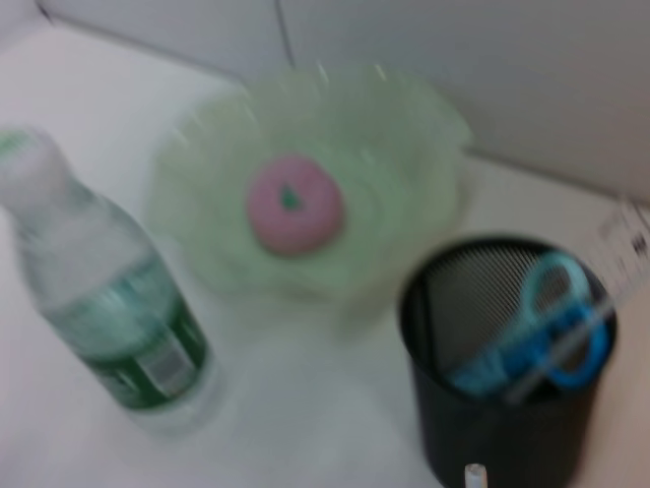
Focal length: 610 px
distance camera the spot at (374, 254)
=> 433 millimeters.
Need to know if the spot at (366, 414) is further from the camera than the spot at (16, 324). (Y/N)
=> N.
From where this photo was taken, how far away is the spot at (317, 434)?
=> 346 millimeters.
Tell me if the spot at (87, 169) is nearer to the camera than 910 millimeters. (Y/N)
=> Y.
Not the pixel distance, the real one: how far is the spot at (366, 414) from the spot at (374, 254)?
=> 123 millimeters.
